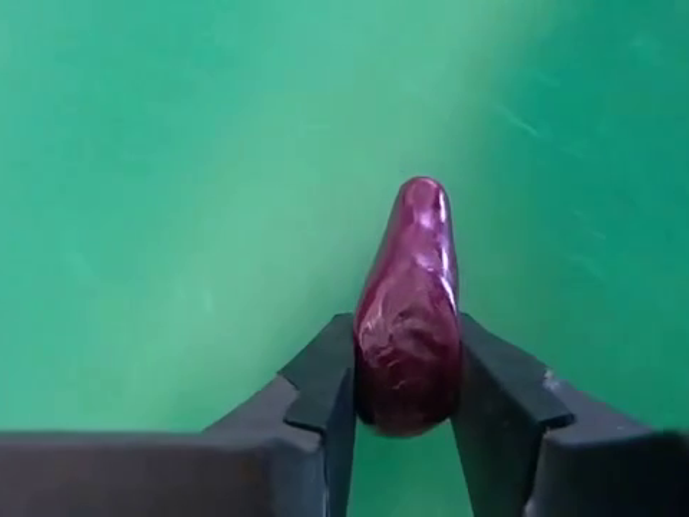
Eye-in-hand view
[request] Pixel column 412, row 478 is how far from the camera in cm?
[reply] 13.2 cm
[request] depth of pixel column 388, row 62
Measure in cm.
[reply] 16.0 cm
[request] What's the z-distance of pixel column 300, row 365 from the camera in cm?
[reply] 7.8 cm
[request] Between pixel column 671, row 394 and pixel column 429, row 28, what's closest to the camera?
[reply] Pixel column 671, row 394
